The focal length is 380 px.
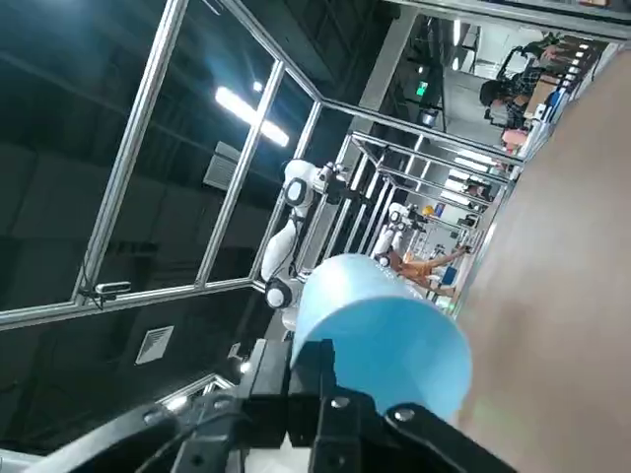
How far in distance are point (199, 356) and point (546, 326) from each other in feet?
17.121

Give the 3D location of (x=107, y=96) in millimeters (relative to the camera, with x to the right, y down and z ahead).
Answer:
(-1592, -1093, 2858)

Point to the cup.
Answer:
(380,334)

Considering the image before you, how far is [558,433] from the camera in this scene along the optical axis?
1.128 feet

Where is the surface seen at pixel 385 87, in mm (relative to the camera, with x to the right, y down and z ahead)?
(1100, -2504, 6201)

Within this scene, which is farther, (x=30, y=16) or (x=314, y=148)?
(x=314, y=148)

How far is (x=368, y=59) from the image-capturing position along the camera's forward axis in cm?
615.9

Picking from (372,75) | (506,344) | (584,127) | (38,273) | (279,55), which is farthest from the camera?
(372,75)

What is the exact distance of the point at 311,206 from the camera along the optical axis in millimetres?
1493

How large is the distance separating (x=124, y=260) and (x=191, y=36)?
6.859 ft

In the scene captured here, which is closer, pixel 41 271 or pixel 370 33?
pixel 41 271

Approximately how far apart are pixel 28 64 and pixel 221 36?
171.4 cm

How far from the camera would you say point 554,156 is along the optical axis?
1059 mm

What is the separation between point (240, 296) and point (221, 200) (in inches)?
66.04

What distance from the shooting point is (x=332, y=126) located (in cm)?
587.5

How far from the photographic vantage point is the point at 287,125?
504.5cm

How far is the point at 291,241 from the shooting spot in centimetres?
147.4

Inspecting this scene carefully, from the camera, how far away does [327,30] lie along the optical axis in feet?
16.231
